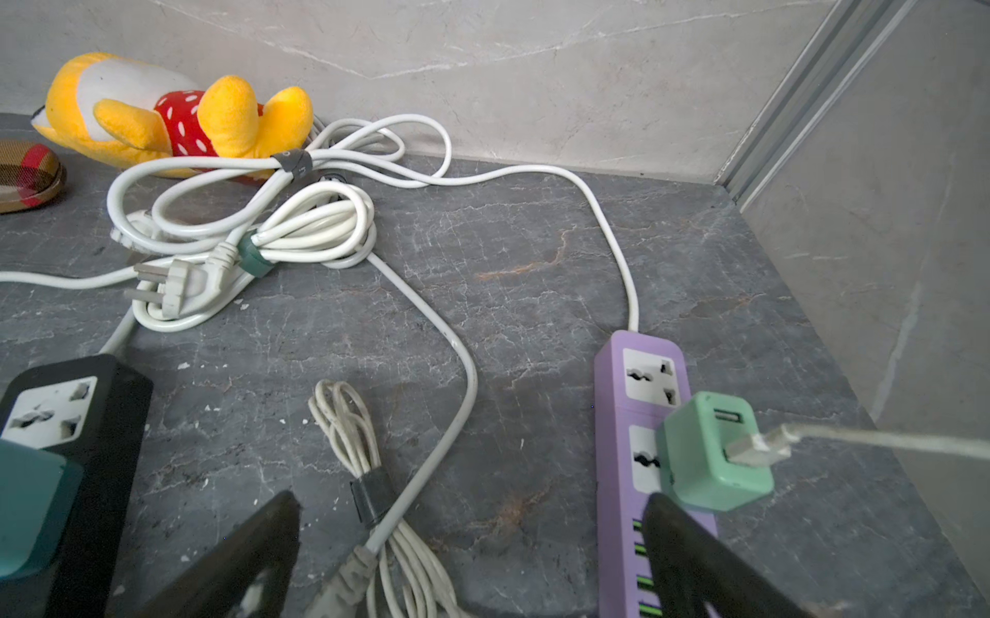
Are my fingertips within 220 mm of the purple power strip at 631,414? Format: JSON
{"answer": true}
